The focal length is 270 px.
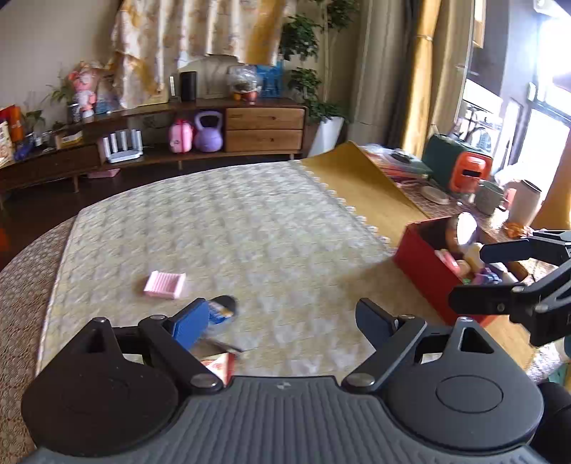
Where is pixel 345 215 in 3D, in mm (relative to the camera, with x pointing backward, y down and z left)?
(-487, -41, -117)

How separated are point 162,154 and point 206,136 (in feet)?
1.07

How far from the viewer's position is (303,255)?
38.8 cm

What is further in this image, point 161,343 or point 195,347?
point 195,347

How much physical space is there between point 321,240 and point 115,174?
1.80 metres

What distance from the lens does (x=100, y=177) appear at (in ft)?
5.09

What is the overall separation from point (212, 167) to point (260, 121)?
1.390ft

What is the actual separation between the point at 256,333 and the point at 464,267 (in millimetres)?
320

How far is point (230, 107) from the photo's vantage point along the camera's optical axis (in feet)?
4.79

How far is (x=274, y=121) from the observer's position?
1573 millimetres

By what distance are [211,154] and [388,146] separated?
1.22m

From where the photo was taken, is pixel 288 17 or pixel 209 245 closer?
pixel 209 245

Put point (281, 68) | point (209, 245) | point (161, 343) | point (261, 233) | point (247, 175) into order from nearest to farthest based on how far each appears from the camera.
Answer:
point (161, 343) < point (209, 245) < point (261, 233) < point (247, 175) < point (281, 68)

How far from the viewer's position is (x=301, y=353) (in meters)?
0.26

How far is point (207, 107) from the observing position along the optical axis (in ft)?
4.79

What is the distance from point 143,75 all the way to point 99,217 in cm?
146.7

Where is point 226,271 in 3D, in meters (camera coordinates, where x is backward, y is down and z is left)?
(-0.348, 0.045, 0.075)

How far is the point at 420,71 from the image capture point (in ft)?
4.20

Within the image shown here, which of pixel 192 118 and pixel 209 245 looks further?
pixel 192 118

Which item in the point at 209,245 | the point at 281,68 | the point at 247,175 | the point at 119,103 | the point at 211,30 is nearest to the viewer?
the point at 209,245

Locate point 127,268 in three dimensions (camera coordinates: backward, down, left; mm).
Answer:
(-331, 44, 219)

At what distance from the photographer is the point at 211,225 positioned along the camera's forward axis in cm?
42.7

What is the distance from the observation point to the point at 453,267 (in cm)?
34.2
